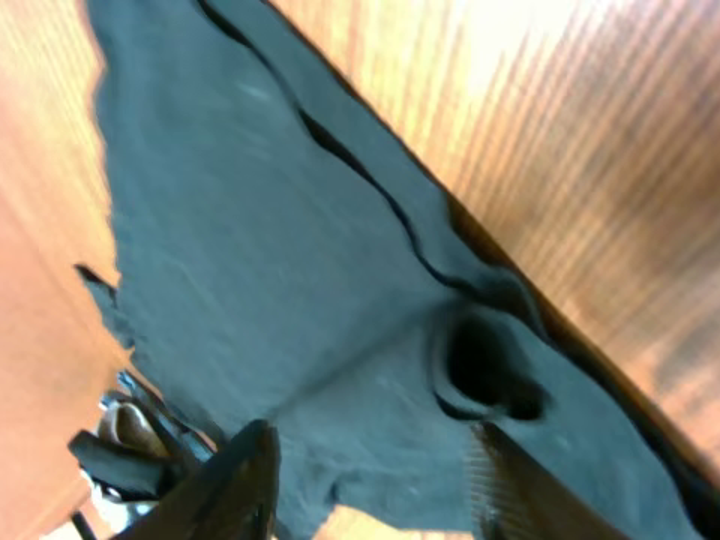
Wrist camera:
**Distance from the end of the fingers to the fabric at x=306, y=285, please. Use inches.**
~4.0 inches

